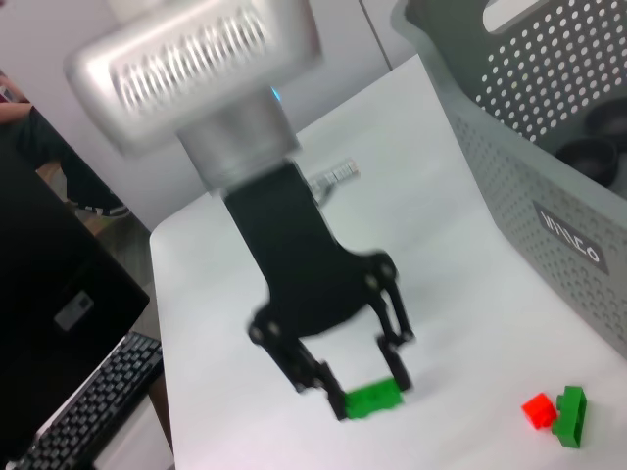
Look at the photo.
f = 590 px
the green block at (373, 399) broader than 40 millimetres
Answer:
no
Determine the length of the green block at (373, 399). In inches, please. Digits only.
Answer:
1.4
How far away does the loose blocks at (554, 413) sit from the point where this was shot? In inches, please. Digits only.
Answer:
13.5
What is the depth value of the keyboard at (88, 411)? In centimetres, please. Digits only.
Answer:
85.0
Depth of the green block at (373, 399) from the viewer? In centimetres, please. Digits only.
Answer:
37.6
